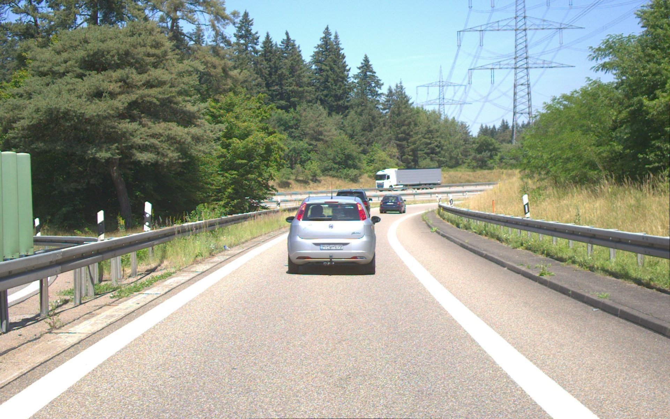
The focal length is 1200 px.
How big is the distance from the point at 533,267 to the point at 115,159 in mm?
25651

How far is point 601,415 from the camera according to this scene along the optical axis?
27.0ft

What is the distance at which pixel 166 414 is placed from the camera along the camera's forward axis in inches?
321

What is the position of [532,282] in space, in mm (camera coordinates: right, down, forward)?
(3454, 1334, 20679)

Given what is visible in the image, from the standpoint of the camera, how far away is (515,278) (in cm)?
2168

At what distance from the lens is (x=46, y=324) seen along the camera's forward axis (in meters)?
14.0

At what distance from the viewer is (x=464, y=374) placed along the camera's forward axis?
1016 cm

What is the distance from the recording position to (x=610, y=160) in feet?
187

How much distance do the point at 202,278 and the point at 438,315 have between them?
6.71 m

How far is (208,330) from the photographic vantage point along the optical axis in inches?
513

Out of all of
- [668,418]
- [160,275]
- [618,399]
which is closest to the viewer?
[668,418]

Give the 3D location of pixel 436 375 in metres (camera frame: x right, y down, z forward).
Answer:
(0.87, 1.41, 10.03)

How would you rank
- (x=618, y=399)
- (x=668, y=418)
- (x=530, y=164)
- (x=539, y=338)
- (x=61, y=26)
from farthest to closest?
(x=530, y=164)
(x=61, y=26)
(x=539, y=338)
(x=618, y=399)
(x=668, y=418)

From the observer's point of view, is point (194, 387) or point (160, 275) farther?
point (160, 275)

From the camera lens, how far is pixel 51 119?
46208 millimetres

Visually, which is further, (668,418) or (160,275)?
(160,275)

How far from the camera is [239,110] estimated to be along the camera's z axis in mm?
62967

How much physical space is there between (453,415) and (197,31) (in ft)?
190

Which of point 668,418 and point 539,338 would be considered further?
point 539,338

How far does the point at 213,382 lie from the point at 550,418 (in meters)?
2.87

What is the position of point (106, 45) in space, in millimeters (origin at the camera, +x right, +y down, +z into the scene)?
(-9269, -6501, 49038)

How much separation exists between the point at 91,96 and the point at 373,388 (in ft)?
132

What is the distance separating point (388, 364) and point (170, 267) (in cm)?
1374
